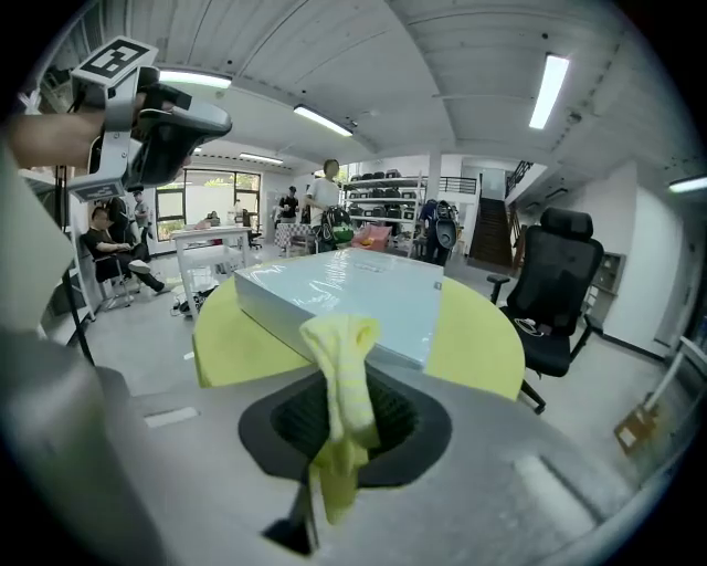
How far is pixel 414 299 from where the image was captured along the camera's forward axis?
183mm

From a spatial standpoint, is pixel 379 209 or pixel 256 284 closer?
pixel 256 284

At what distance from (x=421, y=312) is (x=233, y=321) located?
0.226m

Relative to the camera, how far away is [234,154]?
3.621 meters

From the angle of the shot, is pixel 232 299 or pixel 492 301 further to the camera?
pixel 492 301

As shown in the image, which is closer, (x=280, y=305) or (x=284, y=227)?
(x=280, y=305)

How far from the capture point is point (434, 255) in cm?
255.8

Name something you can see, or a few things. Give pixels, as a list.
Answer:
- black office chair (563, 278)
- yellow cloth (340, 366)

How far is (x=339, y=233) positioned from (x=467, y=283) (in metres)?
2.647

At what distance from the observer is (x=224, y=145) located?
2.954 metres

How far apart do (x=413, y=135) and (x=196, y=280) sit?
4.679m

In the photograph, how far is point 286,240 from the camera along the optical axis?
3299mm

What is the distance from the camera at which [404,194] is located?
3.067m

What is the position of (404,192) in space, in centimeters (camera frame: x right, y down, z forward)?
(114.4, -171.6, 306.5)

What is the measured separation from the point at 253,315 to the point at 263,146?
15.820 feet

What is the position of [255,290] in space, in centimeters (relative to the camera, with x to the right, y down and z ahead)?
(-10.7, 1.4, 17.9)

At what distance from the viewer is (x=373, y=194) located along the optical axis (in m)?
3.490

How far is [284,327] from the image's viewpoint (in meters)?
0.162
